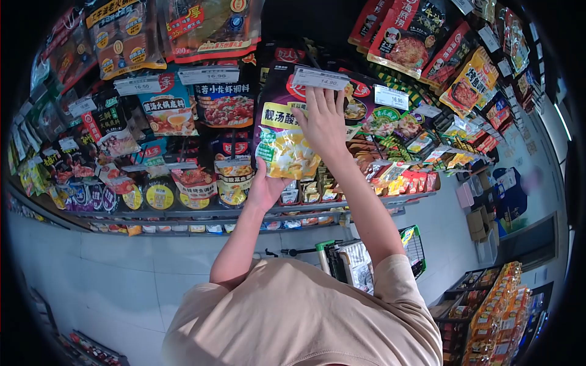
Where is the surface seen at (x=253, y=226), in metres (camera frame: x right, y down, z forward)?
(-0.100, 0.109, 0.450)

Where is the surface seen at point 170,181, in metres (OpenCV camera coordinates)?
(-0.615, -0.005, 0.788)

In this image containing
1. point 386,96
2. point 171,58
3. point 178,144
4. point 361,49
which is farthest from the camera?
point 178,144

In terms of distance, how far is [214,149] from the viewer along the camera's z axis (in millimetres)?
589

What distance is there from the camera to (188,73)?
225mm

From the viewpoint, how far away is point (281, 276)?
1.228 ft

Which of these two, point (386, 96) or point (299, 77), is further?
point (386, 96)

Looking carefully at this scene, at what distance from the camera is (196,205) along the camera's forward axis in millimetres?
857

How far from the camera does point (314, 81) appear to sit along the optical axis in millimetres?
306

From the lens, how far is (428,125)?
0.687 metres

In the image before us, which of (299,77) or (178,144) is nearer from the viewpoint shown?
(299,77)

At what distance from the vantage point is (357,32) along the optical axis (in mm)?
292

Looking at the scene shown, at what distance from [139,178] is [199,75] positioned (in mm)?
862

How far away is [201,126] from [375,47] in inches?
22.60

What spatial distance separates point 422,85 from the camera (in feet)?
1.786

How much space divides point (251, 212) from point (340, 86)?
34.3cm

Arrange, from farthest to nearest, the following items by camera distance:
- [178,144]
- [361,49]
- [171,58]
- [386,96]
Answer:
1. [178,144]
2. [386,96]
3. [361,49]
4. [171,58]

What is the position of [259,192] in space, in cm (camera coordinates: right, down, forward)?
(-8.1, 2.3, 43.6)

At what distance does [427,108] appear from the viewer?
375 mm

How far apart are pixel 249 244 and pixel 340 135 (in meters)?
0.335

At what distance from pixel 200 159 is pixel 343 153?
469 mm

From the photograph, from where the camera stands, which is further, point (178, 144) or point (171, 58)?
point (178, 144)

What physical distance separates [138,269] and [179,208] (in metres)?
0.982
